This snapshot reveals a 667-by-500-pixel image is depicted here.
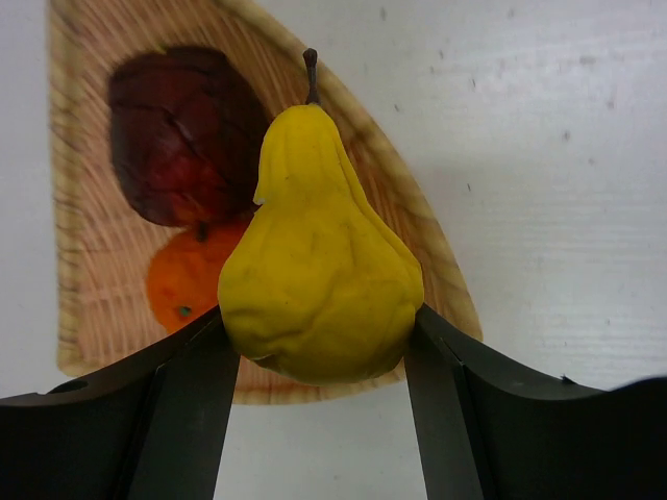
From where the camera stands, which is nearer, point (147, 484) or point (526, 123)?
point (147, 484)

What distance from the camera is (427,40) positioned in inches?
6.90

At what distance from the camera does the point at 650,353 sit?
18.1cm

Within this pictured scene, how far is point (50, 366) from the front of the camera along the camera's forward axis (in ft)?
0.987

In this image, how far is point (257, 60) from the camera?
16.8cm

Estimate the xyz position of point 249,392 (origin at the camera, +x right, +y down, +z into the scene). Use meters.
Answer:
(-0.047, 0.075, 0.223)

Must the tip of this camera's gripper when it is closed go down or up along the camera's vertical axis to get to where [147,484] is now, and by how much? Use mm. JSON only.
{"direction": "down", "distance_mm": 25}

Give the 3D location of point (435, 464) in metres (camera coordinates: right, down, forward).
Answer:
(0.024, 0.052, 0.100)

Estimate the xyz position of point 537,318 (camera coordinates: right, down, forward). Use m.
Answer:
(0.095, 0.030, 0.191)

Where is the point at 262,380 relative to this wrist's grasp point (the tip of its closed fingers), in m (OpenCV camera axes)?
(-0.035, 0.050, 0.073)

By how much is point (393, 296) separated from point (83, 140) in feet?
0.588

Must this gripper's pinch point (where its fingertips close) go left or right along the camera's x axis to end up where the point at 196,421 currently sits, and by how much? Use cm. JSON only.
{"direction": "left", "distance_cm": 2.9}

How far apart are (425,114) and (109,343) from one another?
0.691 feet

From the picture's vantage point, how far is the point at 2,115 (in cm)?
25.3

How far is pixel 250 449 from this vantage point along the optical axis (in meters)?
0.264

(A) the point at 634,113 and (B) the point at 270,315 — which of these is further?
(A) the point at 634,113

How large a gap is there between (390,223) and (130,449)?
12.8cm

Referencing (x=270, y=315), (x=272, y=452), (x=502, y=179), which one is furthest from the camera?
(x=272, y=452)

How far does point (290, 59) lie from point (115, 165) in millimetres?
81

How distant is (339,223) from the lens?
11.4cm

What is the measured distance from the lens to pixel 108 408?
6.4 centimetres

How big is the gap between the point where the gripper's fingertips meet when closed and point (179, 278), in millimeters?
63

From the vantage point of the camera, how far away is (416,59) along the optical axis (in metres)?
0.178

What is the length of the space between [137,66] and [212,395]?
0.119 meters

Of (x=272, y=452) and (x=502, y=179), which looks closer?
(x=502, y=179)

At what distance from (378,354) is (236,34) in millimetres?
135

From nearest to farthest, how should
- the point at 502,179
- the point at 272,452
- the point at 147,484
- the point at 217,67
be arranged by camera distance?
the point at 147,484 → the point at 217,67 → the point at 502,179 → the point at 272,452
